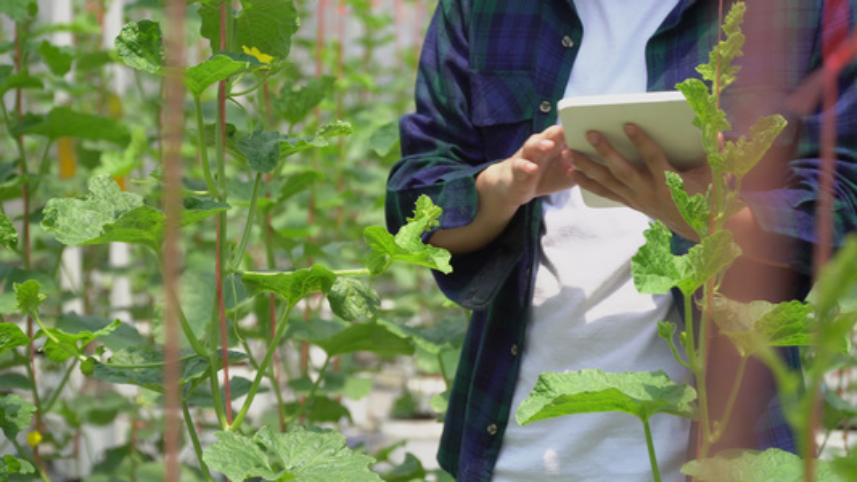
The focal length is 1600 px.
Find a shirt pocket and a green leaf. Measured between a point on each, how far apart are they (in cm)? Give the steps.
Shirt pocket: pixel (502, 110), depth ≈ 209.0 cm
Green leaf: pixel (606, 396), depth ≈ 164.8 cm
Offset in the image plane ≈ 34.2 cm
Depth offset = 209.0 - 164.8 = 44.2 cm
Straight-line distance = √(offset in the image plane² + depth offset²) = √(34.2² + 44.2²) = 55.9 cm
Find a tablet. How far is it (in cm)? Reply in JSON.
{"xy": [640, 113], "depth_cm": 175.0}
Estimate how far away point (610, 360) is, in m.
1.989
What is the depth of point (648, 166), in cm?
181.2
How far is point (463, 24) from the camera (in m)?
2.158
